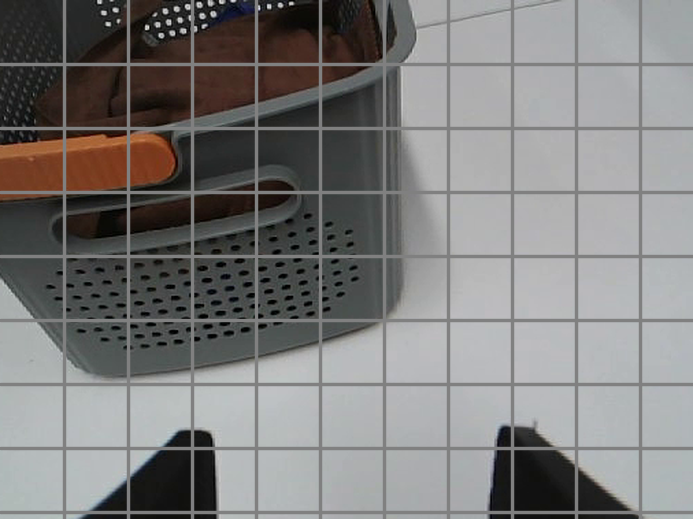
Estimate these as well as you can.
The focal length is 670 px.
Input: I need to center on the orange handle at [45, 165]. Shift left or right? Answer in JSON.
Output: {"answer": "left"}
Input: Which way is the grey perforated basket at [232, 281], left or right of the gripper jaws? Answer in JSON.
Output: {"answer": "left"}
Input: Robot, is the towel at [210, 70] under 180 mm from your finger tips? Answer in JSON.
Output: {"answer": false}
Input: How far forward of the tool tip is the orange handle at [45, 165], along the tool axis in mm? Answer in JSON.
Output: {"answer_mm": 191}
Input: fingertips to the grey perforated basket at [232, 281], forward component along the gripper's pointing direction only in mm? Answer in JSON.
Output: {"answer_mm": 254}
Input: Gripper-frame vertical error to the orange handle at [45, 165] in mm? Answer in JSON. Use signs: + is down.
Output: {"down_mm": -23}
